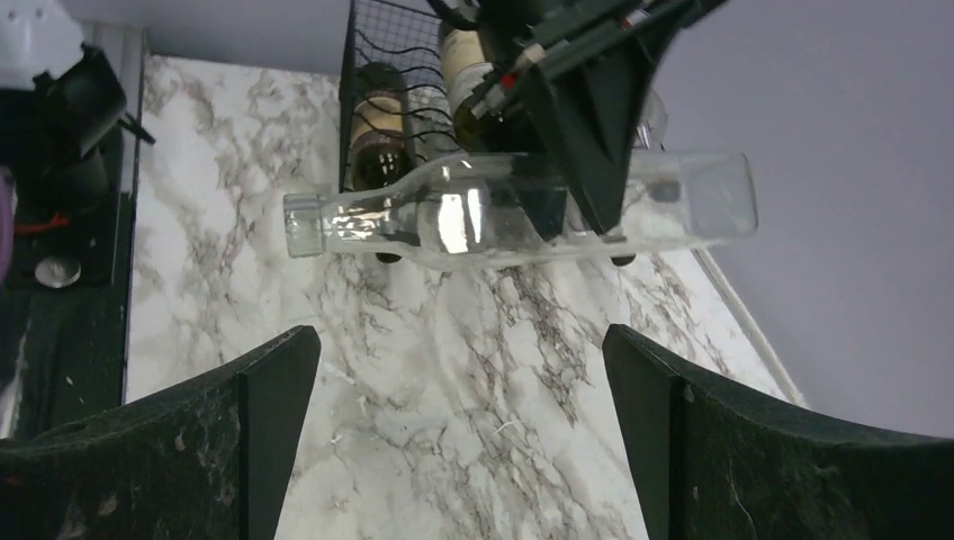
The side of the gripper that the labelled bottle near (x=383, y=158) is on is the left.
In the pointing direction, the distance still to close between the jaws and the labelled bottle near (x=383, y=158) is 34.6 cm.
